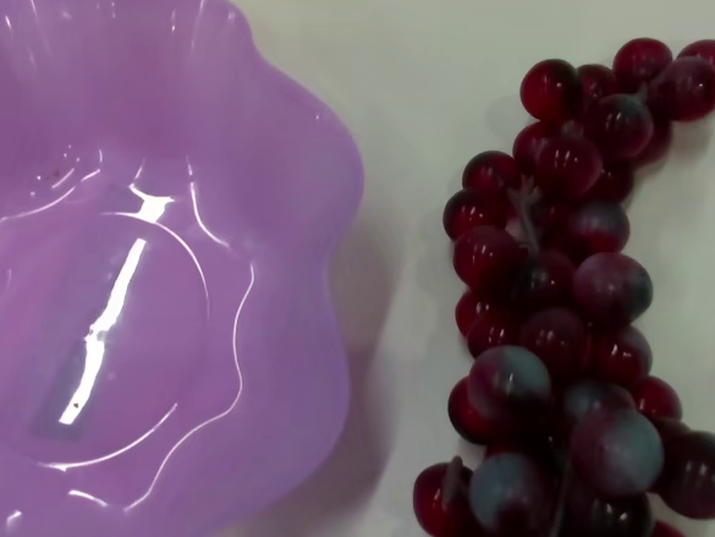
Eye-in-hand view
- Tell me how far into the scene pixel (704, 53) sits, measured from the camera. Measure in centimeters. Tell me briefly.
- Pixel (704, 53) lies at roughly 22.4 centimeters from the camera.
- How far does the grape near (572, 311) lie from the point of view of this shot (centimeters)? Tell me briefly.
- Measured from the camera, the grape near (572, 311) is 19.0 centimeters away.
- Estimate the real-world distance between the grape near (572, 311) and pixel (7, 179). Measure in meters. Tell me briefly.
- A string stretched from the grape near (572, 311) to pixel (7, 179) would measure 0.203 meters.
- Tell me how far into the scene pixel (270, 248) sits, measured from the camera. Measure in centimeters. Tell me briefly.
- Pixel (270, 248) sits 24.3 centimeters from the camera.
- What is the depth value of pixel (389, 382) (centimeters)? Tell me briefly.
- From where the picture was taken, pixel (389, 382) is about 22.8 centimeters away.
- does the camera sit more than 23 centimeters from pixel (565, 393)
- no
